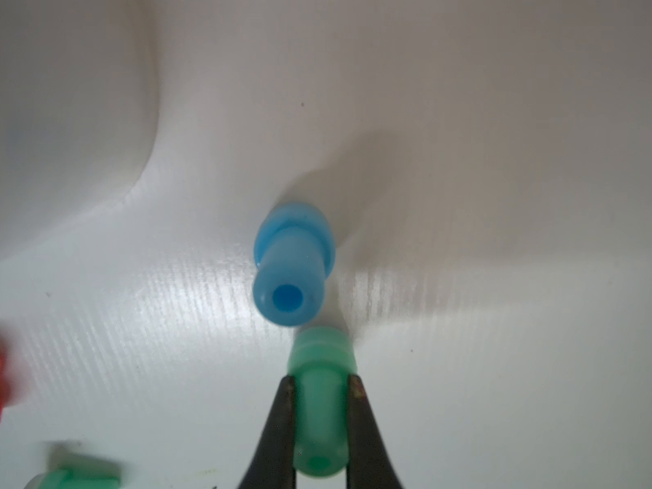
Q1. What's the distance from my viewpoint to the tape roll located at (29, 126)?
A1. I'd estimate 7.7 cm.

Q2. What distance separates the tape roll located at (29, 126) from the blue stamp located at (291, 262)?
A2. Just about 8.6 cm.

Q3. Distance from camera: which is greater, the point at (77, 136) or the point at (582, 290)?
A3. Looks like the point at (582, 290).

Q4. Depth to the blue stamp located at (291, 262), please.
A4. Estimated at 6.8 cm.

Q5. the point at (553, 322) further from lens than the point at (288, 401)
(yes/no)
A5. Yes

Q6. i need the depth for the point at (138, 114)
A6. Looks like 8.0 cm.

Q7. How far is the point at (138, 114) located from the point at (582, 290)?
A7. Somewhere around 17.8 cm.

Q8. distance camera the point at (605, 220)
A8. The point at (605, 220) sits about 10.8 cm away.

